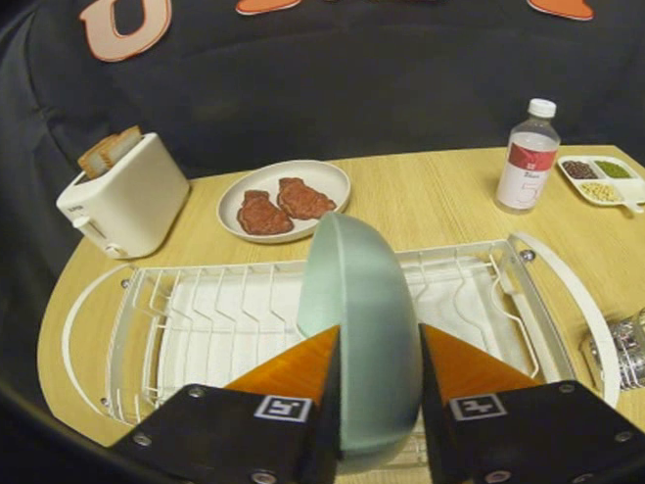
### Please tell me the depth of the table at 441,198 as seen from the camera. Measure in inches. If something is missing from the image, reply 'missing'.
~16.6 inches

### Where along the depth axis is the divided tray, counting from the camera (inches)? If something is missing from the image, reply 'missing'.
~13.7 inches

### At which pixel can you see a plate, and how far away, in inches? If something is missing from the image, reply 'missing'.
363,325, 4.1 inches

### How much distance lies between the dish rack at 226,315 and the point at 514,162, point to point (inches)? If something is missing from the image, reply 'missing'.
~15.0 inches

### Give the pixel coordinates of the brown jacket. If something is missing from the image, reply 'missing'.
missing

